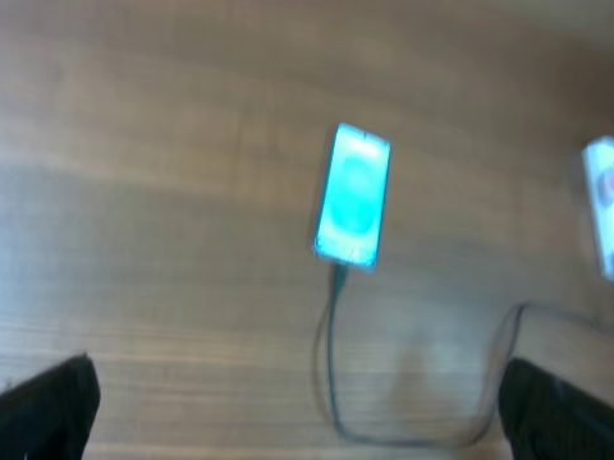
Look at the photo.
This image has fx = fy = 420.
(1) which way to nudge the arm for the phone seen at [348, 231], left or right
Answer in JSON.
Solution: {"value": "right"}
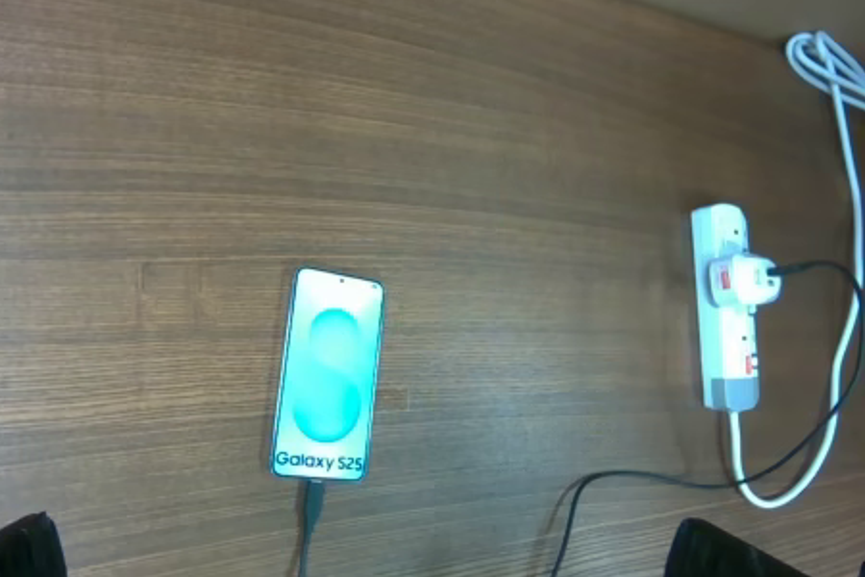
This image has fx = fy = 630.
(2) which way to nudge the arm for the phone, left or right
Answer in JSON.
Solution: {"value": "left"}
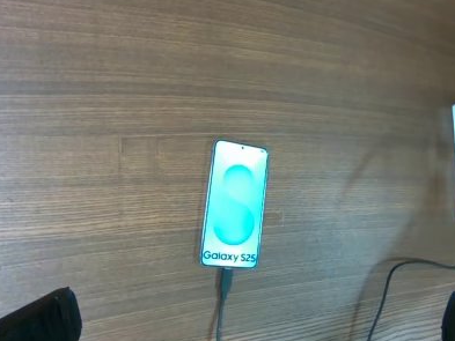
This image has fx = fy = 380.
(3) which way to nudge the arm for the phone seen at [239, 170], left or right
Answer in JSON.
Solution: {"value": "left"}
